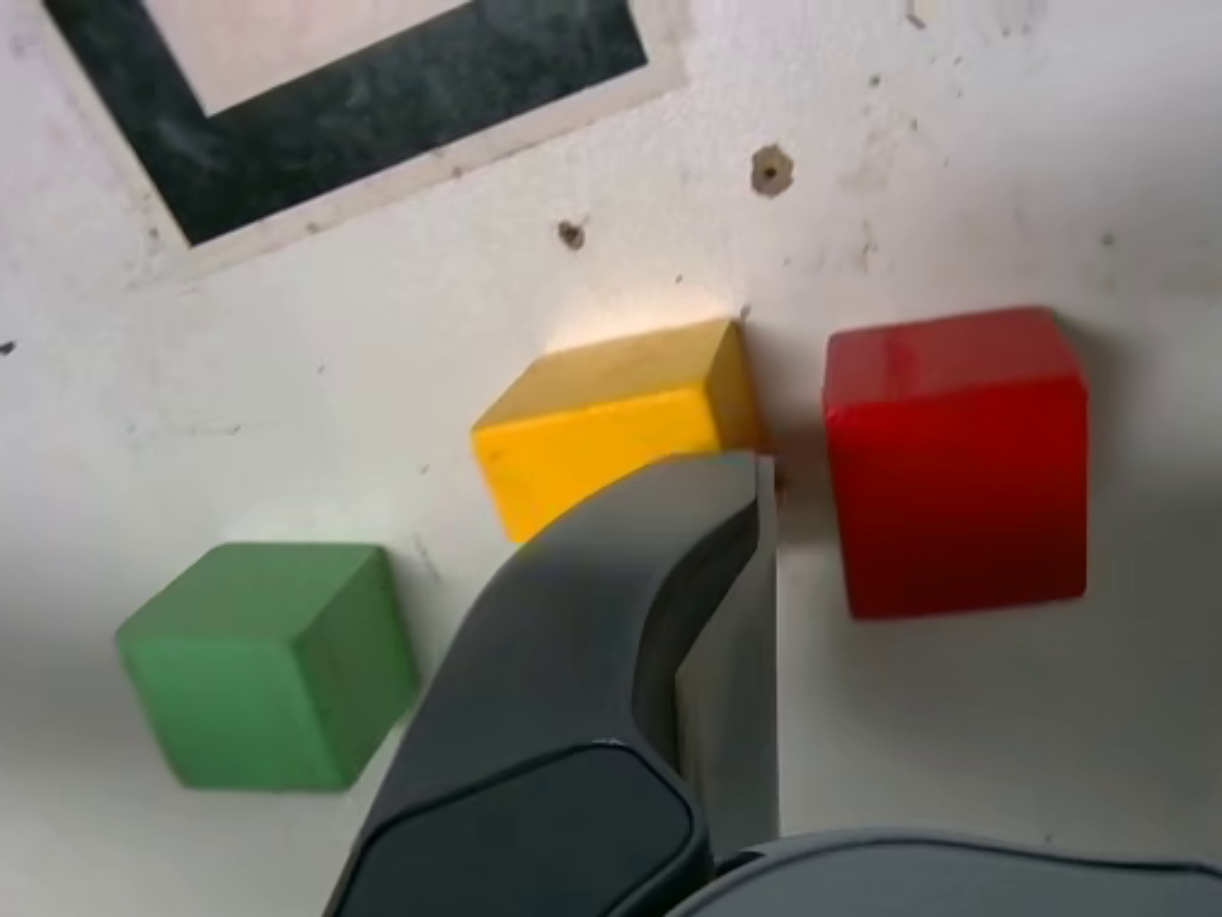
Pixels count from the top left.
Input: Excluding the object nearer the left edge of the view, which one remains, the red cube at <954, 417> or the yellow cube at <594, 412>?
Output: The red cube
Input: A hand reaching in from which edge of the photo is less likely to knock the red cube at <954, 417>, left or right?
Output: Left
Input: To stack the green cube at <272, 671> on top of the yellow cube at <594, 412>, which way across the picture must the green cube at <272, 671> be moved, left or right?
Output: Right
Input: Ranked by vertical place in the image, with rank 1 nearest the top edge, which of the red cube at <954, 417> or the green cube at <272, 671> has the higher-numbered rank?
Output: The green cube
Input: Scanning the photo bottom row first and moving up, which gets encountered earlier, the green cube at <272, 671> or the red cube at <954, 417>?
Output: The green cube
